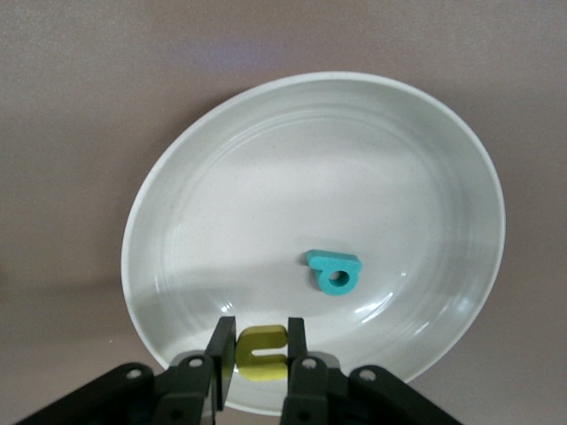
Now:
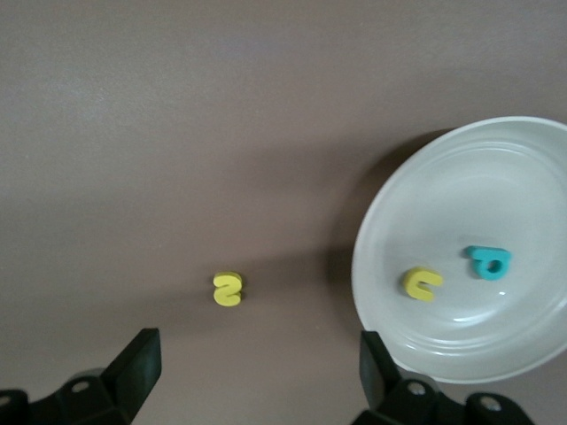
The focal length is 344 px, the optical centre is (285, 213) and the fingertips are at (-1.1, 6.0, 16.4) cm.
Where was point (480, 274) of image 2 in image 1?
[321, 288]
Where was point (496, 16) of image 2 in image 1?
out of view
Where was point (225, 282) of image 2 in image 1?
out of view
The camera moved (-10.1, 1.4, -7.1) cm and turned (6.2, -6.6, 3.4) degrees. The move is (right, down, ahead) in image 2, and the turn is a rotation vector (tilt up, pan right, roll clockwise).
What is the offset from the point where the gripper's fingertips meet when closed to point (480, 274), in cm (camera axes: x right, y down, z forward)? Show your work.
Match in image 1: (321, 288)
Lens distortion: small
Corrected for the turn = (321, 288) rotated by (-6.2, 6.6, -3.4) degrees = (369, 326)
Shift in x = 369 - 480 = -111 px
Pixels from centre = 369 - 285 = 84 px
Depth = (focal length * move right - pixels from centre * move ahead) / shift = (344 * (-10.1) - 84 * (-7.1)) / (-111) = (-3474.4 - (-596.4)) / (-111) = -2878 / (-111) = 25.9 cm
Right of the camera = (x - centre x) * depth / focal length = (480 - 285) * 25.9 / 344 = 14.7 cm
Down from the camera = (y - centre y) * depth / focal length = (274 - 213) * 25.9 / 344 = 4.6 cm
Offset = (right, down, depth) - fingertips = (14.7, 4.6, 25.9) - (-1.1, 6.0, 16.4) = (15.8, -1.4, 9.5) cm
Would the fingertips close on that exact spot? no
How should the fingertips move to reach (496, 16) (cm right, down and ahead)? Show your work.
Match in image 1: out of view, so can't triangulate
Depth by eye: about 21.8 cm
Right of the camera: about 13.5 cm
Down from the camera: about -12.7 cm
Offset = (right, down, depth) - fingertips = (13.5, -12.7, 21.8) - (-1.1, 6.0, 16.4) = (14.6, -18.7, 5.4) cm
Would the fingertips close on that exact spot? no
